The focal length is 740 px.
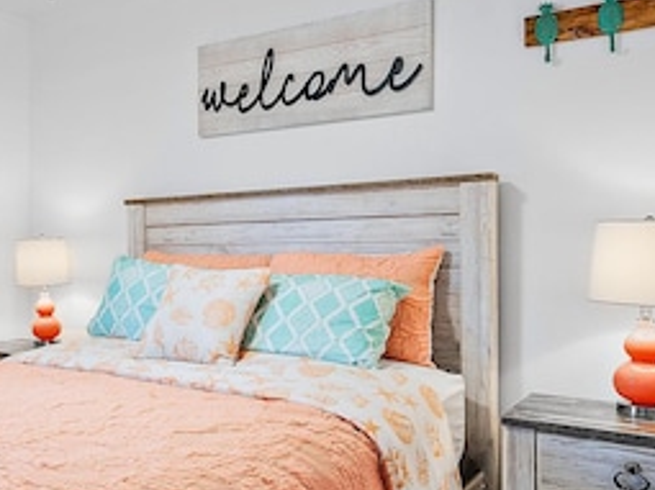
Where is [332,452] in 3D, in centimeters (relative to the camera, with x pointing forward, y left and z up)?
(169, 0, -47)

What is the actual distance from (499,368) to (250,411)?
1.21 m

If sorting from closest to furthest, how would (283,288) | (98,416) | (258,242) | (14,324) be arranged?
1. (98,416)
2. (283,288)
3. (258,242)
4. (14,324)

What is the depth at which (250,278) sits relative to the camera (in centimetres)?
263

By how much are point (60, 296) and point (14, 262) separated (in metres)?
0.32

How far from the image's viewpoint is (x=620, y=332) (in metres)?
2.66

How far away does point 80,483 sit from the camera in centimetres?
122

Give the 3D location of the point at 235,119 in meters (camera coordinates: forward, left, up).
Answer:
(3.32, 0.43, 0.56)

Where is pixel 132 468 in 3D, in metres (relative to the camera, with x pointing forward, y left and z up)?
(1.32, 0.36, -0.42)

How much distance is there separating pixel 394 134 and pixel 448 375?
0.96 m

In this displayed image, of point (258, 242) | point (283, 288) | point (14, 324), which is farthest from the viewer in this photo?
point (14, 324)

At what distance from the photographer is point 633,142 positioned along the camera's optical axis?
2.67 metres

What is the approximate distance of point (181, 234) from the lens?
3331mm

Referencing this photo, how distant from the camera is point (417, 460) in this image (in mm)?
2009

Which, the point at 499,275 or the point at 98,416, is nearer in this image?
the point at 98,416

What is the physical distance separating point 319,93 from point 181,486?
2.15 metres

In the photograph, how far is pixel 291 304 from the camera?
102 inches

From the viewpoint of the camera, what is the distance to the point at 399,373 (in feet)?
7.99

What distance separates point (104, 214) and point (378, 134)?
1493 mm

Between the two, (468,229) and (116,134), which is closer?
(468,229)

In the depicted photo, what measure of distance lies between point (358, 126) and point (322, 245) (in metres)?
0.50

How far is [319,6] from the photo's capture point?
3159mm

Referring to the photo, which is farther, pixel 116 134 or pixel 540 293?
pixel 116 134
